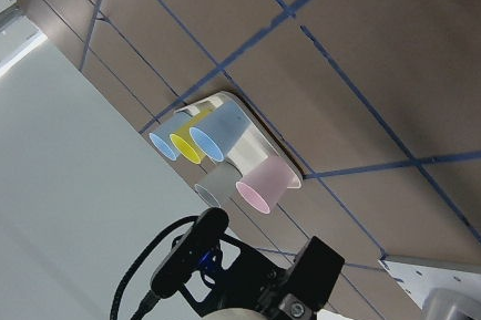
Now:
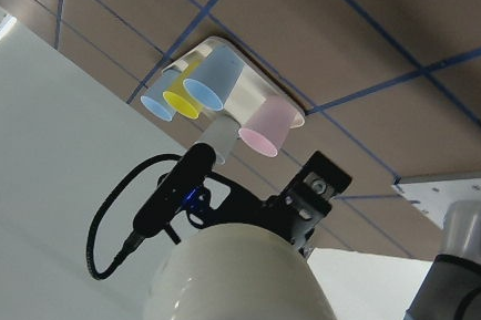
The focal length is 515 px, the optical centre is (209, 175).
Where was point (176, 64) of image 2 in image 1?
[189, 109]
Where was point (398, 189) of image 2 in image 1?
[384, 265]
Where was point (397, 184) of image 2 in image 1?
[383, 260]
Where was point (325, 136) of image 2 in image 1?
[319, 201]
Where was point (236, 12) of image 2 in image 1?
[249, 75]
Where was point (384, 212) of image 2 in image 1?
[368, 283]
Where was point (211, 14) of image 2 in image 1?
[225, 72]
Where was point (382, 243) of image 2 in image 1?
[365, 312]
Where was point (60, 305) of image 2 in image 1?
[43, 316]
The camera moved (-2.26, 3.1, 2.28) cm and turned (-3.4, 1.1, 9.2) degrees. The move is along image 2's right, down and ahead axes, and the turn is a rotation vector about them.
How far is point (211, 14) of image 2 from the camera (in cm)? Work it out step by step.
Same point in image 1: (225, 72)
Lens distortion: small
Corrected for the turn = (225, 72) rotated by (3.4, -1.1, -9.2) degrees = (196, 39)
Disparity in y = 39 - 14 = 25 px
Pixels from centre = 39 - 175 = -136 px
Depth = (focal length * move down - pixels from centre * move ahead) / disparity = (515 * 3.1 - (-136) * 2.28) / 25 = (1596.5 - (-310.08)) / 25 = 1906.58 / 25 = 76.3 cm
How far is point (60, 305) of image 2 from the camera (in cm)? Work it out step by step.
Same point in image 1: (43, 316)
Lens distortion: small
Corrected for the turn = (43, 316) rotated by (3.4, -1.1, -9.2) degrees = (57, 310)
Disparity in y = 310 - 305 = 5 px, too small to triangulate
Estimated depth ~ 246.6 cm
